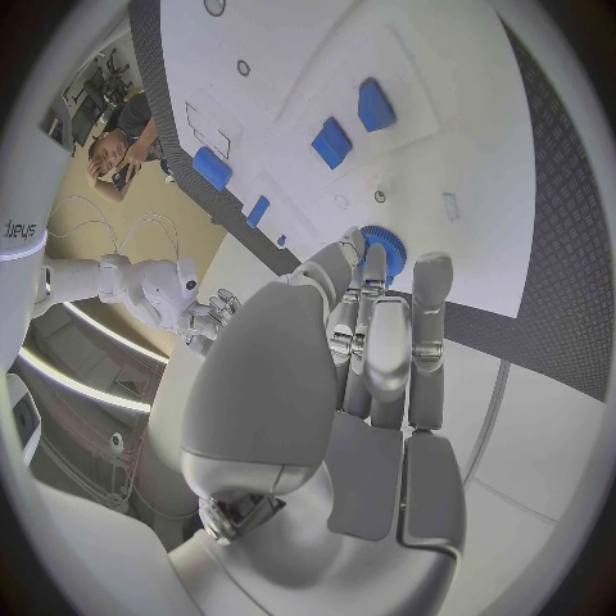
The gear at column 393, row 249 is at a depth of 0.153 m.
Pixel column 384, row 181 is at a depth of 0.113 m.
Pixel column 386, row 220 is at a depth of 0.145 m.
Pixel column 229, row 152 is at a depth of 0.153 m.
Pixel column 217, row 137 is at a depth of 0.139 m.
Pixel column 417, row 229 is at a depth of 0.130 m.
